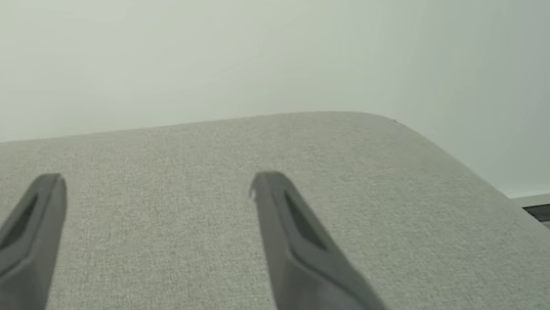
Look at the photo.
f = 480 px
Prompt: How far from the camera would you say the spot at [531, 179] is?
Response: Approx. 927 millimetres.

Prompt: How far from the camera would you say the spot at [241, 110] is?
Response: Approx. 706 millimetres.

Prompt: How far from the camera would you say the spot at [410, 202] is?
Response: Approx. 394 millimetres.

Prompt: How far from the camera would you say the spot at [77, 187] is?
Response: Approx. 376 millimetres.

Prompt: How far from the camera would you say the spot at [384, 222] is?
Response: Approx. 367 millimetres.

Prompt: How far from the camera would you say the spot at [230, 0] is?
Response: Approx. 633 millimetres.

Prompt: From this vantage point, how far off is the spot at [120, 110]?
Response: Approx. 652 millimetres.

